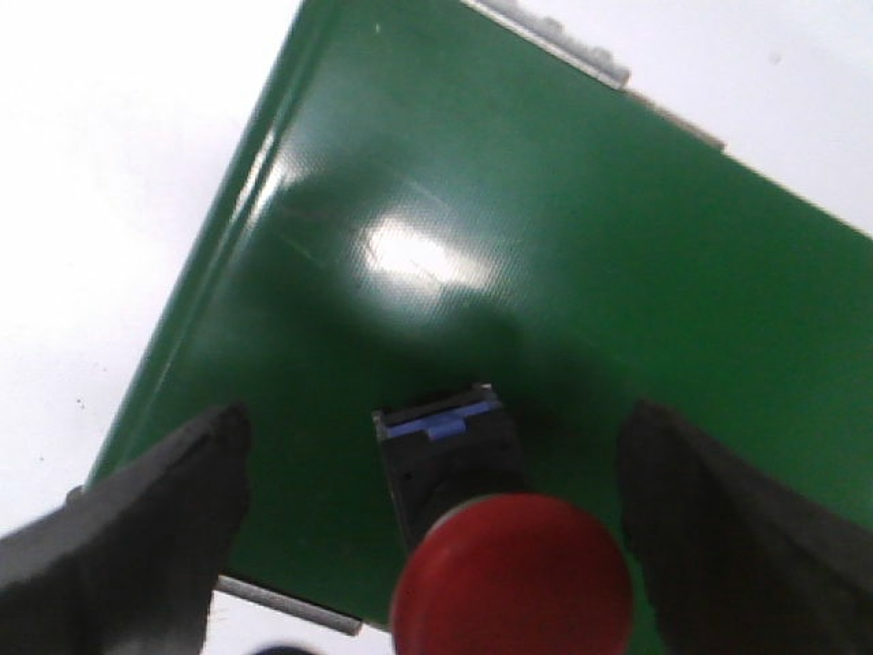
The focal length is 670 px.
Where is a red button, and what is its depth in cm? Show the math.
Position in the image: (523, 573)
Opposite edges: (403, 574), (628, 574)
Size in pixels = 628 - 403 = 225 px
True size ≈ 3.6 cm
Distance from the camera = focal length × true size / size in pixels = 670 × 3.6 / 225 = 10.7 cm
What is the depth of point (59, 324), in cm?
22.1
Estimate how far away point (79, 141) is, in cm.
21.5
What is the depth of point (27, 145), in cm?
21.3
